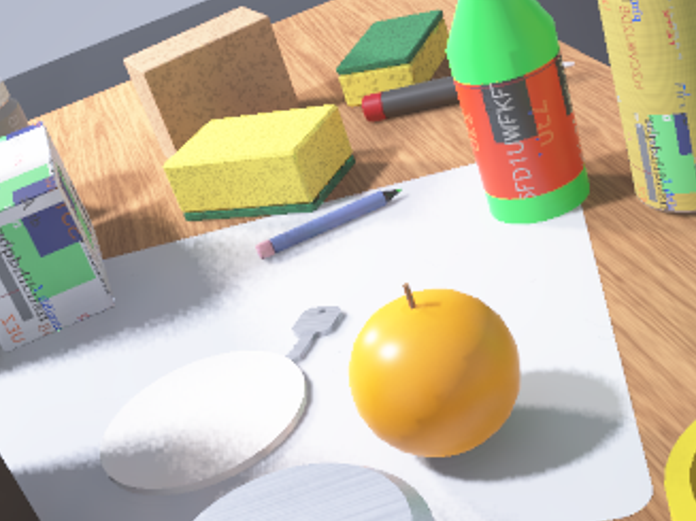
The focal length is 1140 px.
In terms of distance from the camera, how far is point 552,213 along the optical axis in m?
0.59

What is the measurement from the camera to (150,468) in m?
0.50

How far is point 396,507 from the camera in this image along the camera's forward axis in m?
0.24

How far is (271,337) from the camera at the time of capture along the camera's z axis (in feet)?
1.88

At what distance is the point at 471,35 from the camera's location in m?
0.55

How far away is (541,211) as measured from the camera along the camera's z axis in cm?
58.7

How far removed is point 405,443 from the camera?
16.79 inches

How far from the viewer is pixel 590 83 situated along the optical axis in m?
0.72

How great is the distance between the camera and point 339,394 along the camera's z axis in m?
0.51
